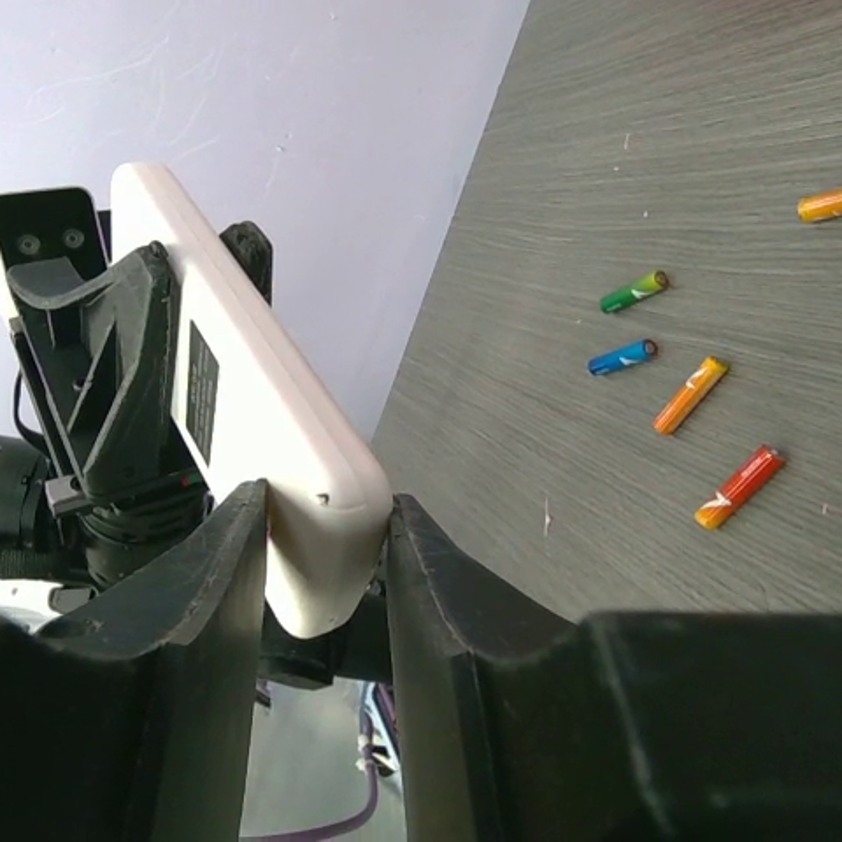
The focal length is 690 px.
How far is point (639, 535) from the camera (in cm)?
33.7
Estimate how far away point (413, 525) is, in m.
0.118
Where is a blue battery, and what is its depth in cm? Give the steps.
Position in the image: (639, 351)
Opposite edges: (590, 369), (656, 346)
Size in the image = √((656 - 590)² + (369 - 346)²) = 70 px
Real size ≈ 3.9 cm
Distance = focal length × real size / size in the image = 690 × 3.9 / 70 = 38.4 cm
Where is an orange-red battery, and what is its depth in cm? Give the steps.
Position in the image: (760, 469)
Opposite edges: (701, 526), (776, 451)
Size in the image = √((776 - 701)² + (526 - 451)²) = 106 px
Real size ≈ 4.3 cm
Distance = focal length × real size / size in the image = 690 × 4.3 / 106 = 28.0 cm
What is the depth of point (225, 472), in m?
0.163
